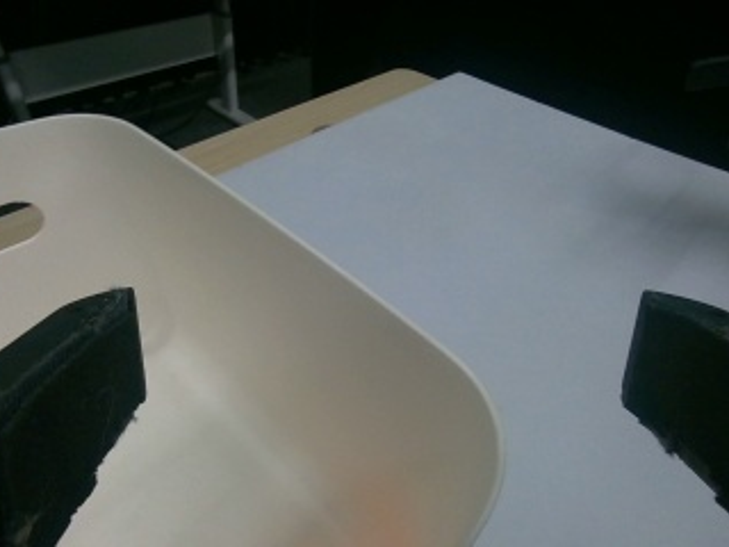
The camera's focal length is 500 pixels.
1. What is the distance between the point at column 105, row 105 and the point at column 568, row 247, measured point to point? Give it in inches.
83.3 inches
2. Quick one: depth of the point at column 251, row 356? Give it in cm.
26.2 centimeters
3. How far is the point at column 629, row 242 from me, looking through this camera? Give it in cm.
46.3 centimeters
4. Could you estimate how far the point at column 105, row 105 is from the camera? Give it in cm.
200.7 centimeters
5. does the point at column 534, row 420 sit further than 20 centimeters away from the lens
yes
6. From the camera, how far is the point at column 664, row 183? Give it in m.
0.547 meters
